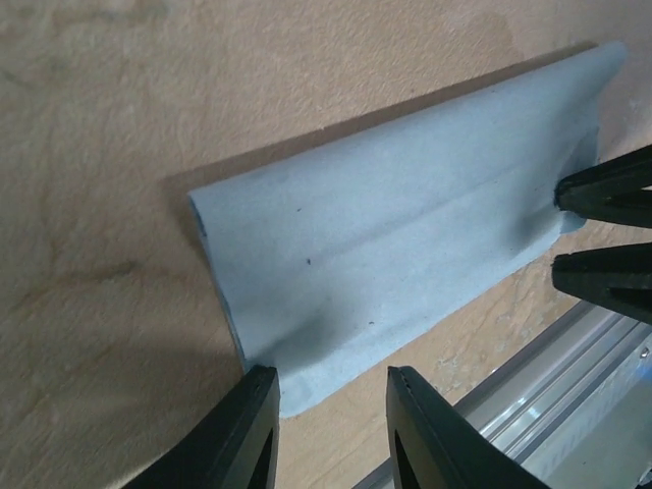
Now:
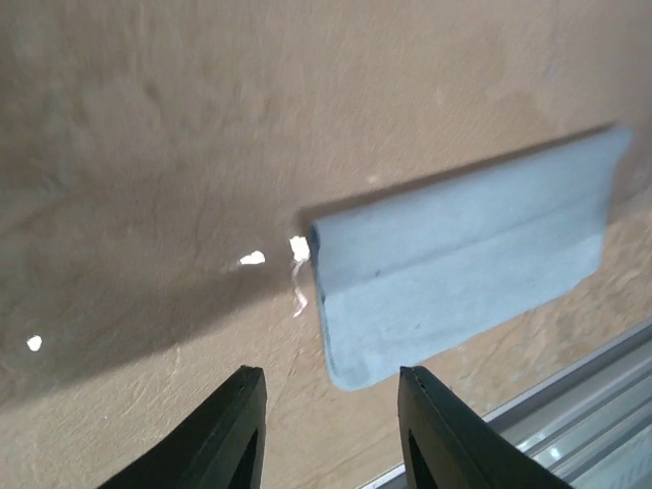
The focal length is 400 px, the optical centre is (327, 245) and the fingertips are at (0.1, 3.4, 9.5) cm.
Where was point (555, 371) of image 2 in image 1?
[539, 333]
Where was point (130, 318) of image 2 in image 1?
out of view
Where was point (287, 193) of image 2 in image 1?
[199, 142]
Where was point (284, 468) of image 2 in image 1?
out of view
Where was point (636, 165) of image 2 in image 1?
[632, 91]
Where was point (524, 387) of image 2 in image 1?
[509, 356]
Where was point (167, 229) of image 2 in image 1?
out of view
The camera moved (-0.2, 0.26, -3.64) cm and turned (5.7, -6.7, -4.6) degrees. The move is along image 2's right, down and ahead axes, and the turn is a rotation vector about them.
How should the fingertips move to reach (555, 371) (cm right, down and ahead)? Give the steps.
Same point in image 1: (539, 333)
Lens distortion: small
Without the rotation = (539, 333) rotated by (-5.7, 6.7, 4.6) degrees = (601, 405)
Shift in x = 601 - 555 = 46 px
Pixels from centre = 601 - 327 = 274 px
Depth = (focal length × move right - pixels from centre × move ahead) / shift = (400 × (-0.2) - 274 × (-3.64)) / 46 = (-80 - (-997.36)) / 46 = 917.36 / 46 = 19.9 cm
Right of the camera ≈ 11.5 cm
Down from the camera ≈ 6.3 cm
Offset = (right, down, depth) - fingertips = (11.5, 6.3, 19.9) - (0.1, 3.4, 9.5) = (11.4, 2.9, 10.4) cm
Between the fingers? no
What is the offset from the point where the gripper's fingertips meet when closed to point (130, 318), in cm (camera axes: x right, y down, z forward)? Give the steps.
Same point in image 1: out of view, so can't triangulate
Depth ≈ 10.1 cm
Right of the camera = (x - centre x) × depth / focal length = (130 - 327) × 10.1 / 400 = -5.0 cm
Down from the camera = (y - centre y) × depth / focal length = (318 - 245) × 10.1 / 400 = 1.8 cm
Offset = (right, down, depth) - fingertips = (-5.0, 1.8, 10.1) - (0.1, 3.4, 9.5) = (-5.1, -1.6, 0.6) cm
Between the fingers? no
